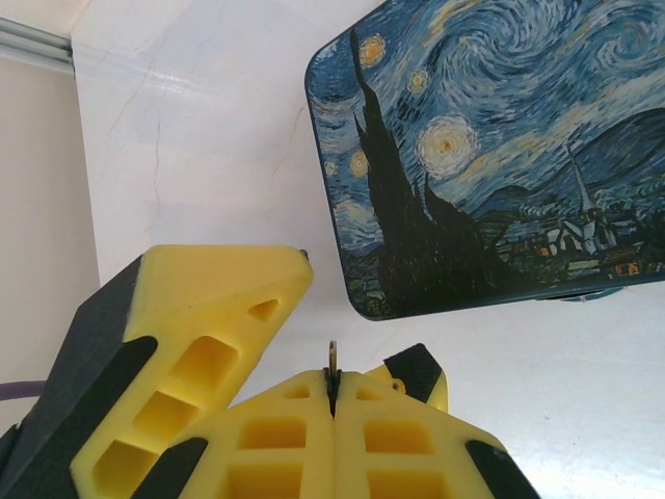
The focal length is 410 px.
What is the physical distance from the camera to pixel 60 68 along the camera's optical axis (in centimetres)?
63.9

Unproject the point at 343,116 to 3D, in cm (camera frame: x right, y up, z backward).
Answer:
(0.6, 5.9, -18.3)

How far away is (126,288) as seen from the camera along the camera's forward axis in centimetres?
8.6

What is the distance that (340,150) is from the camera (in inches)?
7.28

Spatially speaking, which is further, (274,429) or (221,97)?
(221,97)

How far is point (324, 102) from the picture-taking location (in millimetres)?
189

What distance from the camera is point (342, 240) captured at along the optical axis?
187 millimetres

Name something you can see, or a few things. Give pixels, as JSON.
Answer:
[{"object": "thin grey key", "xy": [333, 351]}]

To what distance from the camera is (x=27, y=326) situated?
0.543m

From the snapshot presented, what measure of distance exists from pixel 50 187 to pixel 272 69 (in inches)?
18.47

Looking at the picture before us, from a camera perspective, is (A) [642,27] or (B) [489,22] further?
(B) [489,22]

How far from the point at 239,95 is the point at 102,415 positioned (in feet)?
1.051

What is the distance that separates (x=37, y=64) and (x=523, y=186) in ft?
2.471

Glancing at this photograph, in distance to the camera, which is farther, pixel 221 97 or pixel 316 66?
pixel 221 97

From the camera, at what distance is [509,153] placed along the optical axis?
0.455ft

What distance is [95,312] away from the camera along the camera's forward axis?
92mm

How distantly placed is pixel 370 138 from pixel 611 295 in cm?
13.0

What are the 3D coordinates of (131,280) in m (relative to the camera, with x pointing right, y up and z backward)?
(-0.042, -0.007, -0.087)
